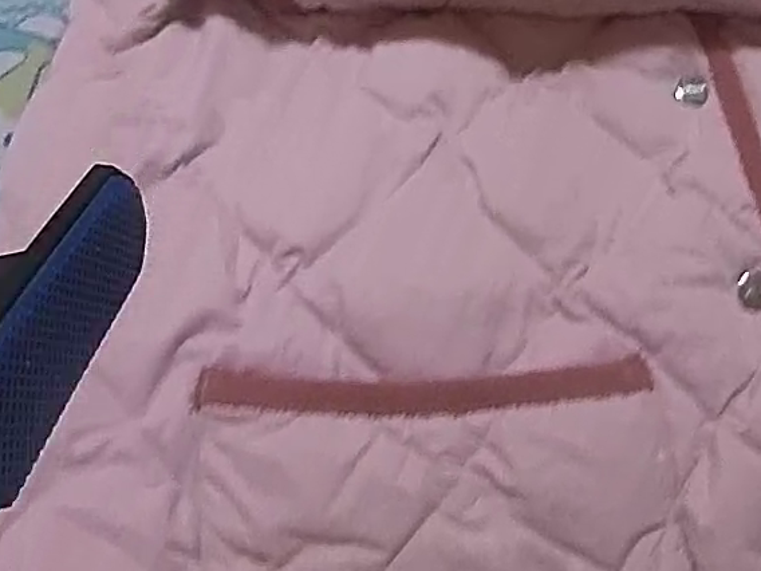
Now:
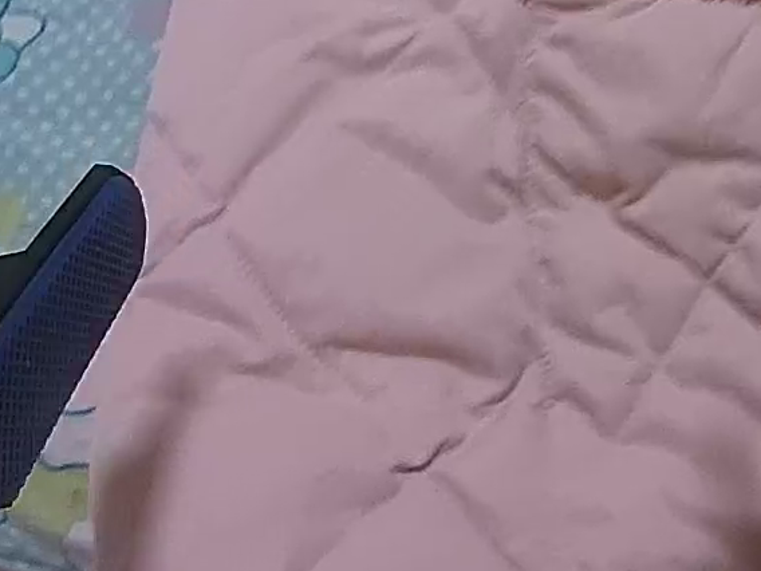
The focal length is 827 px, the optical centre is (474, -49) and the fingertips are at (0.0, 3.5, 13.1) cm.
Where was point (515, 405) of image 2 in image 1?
out of view
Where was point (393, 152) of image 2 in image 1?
[96, 531]
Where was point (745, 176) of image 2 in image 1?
[364, 556]
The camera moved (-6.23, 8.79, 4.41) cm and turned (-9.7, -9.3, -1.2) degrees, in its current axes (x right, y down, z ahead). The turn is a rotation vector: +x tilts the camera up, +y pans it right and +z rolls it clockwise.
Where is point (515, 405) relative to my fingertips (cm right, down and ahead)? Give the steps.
Match in image 1: out of view, so can't triangulate
Depth ~ 14.7 cm
Right of the camera ~ 0.8 cm
Down from the camera ~ 9.1 cm
Offset = (right, down, depth) - fingertips = (0.8, 9.1, 14.7) - (0.0, 3.5, 13.1) = (0.8, 5.6, 1.6) cm
Between the fingers? no
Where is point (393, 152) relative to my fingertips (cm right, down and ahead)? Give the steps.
Match in image 1: (96, 531)
Lens distortion: too large to triangulate
Depth ~ 17.2 cm
Right of the camera = (x - centre x) * depth / focal length = (393 - 474) * 17.2 / 827 = -1.7 cm
Down from the camera = (y - centre y) * depth / focal length = (152 - (-49)) * 17.2 / 827 = 4.2 cm
Offset = (right, down, depth) - fingertips = (-1.7, 4.2, 17.2) - (0.0, 3.5, 13.1) = (-1.7, 0.7, 4.1) cm
Between the fingers? no
